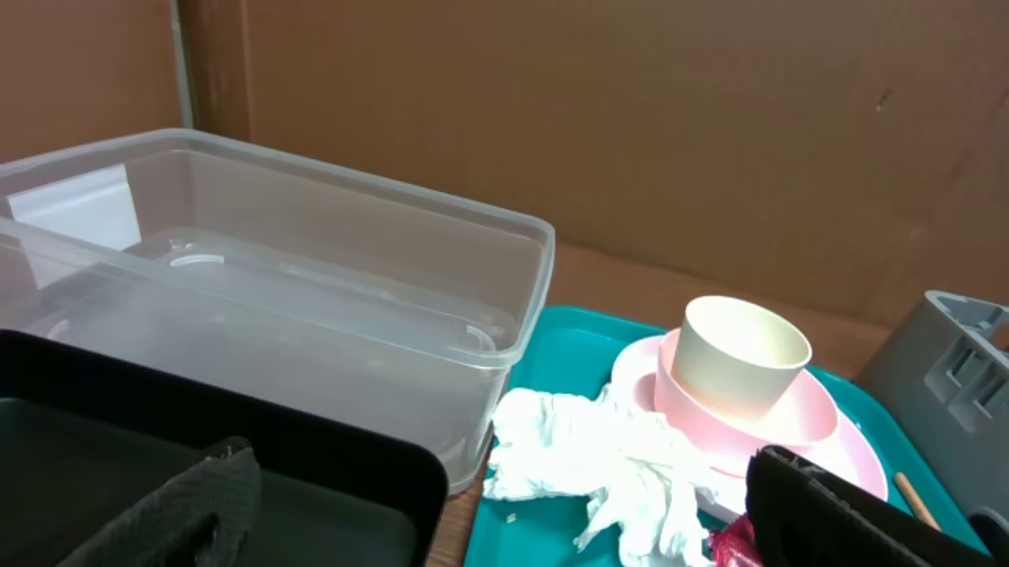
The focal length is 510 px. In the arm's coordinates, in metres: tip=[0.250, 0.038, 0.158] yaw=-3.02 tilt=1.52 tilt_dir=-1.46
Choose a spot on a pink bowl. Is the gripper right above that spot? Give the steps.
Pink bowl: at (796, 426)
Where the gripper would land: below the image
Offset right in the image ≈ 0.211 m
Offset up in the image ≈ 0.170 m
Image right, in the arm's axes = (cos(yaw), sin(yaw)) = (cos(-3.02), sin(-3.02)) = (-0.993, -0.121)
Image up, in the arm's axes = (-sin(yaw), cos(yaw)) = (0.121, -0.993)
Move = offset right · image right + offset up · image up = 0.211 · (-0.993, -0.121) + 0.170 · (0.121, -0.993) = (-0.189, -0.194) m
Goal = tip + move = (0.250, 0.038) + (-0.189, -0.194) = (0.061, -0.156) m
Length of the move = √((-0.189)² + (-0.194)²) = 0.271 m
Lined up (within 0.02 m)? 0.271 ≥ 0.02, so no
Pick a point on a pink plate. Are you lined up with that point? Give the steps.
Pink plate: at (845, 455)
Where the gripper would land: below the image
Offset right in the image ≈ 0.273 m
Offset up in the image ≈ 0.185 m
Image right, in the arm's axes = (cos(yaw), sin(yaw)) = (cos(-3.02), sin(-3.02)) = (-0.993, -0.121)
Image up, in the arm's axes = (-sin(yaw), cos(yaw)) = (0.121, -0.993)
Move = offset right · image right + offset up · image up = 0.273 · (-0.993, -0.121) + 0.185 · (0.121, -0.993) = (-0.249, -0.217) m
Goal = tip + move = (0.250, 0.038) + (-0.249, -0.217) = (0.001, -0.179) m
Length of the move = √((-0.249)² + (-0.217)²) = 0.330 m
Lined up (within 0.02 m)? 0.330 ≥ 0.02, so no
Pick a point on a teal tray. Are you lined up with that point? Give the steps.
Teal tray: at (579, 340)
Where the gripper would land: below the image
Offset right in the image ≈ 0.099 m
Offset up in the image ≈ 0.295 m
Image right, in the arm's axes = (cos(yaw), sin(yaw)) = (cos(-3.02), sin(-3.02)) = (-0.993, -0.121)
Image up, in the arm's axes = (-sin(yaw), cos(yaw)) = (0.121, -0.993)
Move = offset right · image right + offset up · image up = 0.099 · (-0.993, -0.121) + 0.295 · (0.121, -0.993) = (-0.063, -0.305) m
Goal = tip + move = (0.250, 0.038) + (-0.063, -0.305) = (0.187, -0.267) m
Length of the move = √((-0.063)² + (-0.305)²) = 0.311 m
Lined up (within 0.02 m)? 0.311 ≥ 0.02, so no
